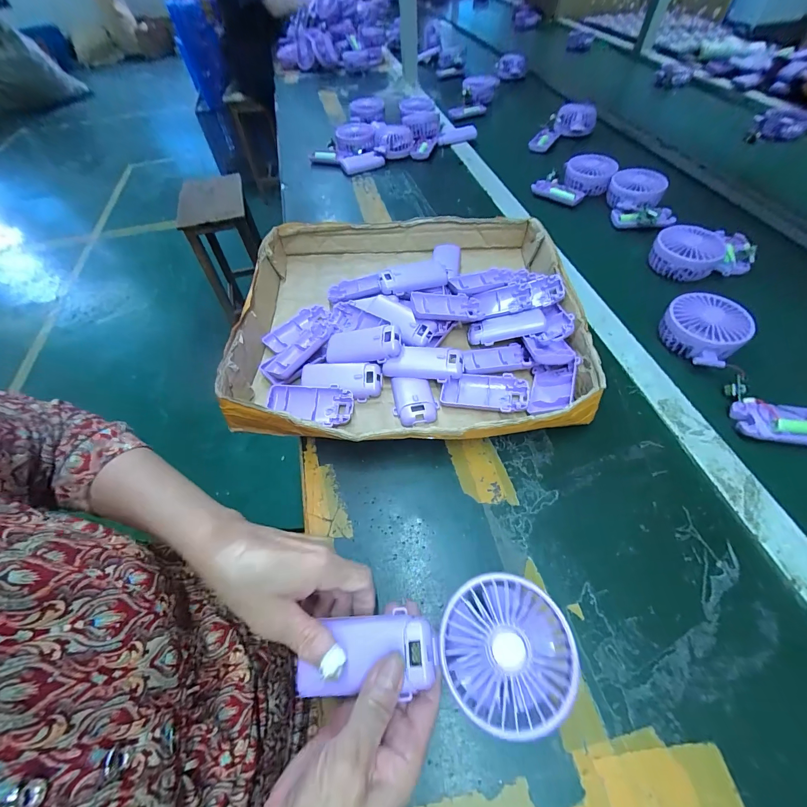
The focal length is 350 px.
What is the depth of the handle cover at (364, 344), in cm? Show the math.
Endpoints: (326, 354), (401, 341)
Real span ≈ 9.1 cm
Span in the image = √((401 − 326)² + (354 − 341)²) = 76 px
Distance = focal length × real span ÷ span in the image = 350 × 9.1 ÷ 76 = 41.9 cm
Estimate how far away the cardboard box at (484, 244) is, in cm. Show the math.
Endpoints: (214, 382), (603, 372)
Real span ≈ 50.5 cm
Span in the image = √((603 − 214)² + (382 − 372)²) = 389 px
Distance = focal length × real span ÷ span in the image = 350 × 50.5 ÷ 389 = 45.4 cm
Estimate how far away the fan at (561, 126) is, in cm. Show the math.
Endpoints: (528, 142), (596, 115)
Real span ≈ 16.7 cm
Span in the image = √((596 − 528)² + (142 − 115)²) = 73 px
Distance = focal length × real span ÷ span in the image = 350 × 16.7 ÷ 73 = 80.1 cm
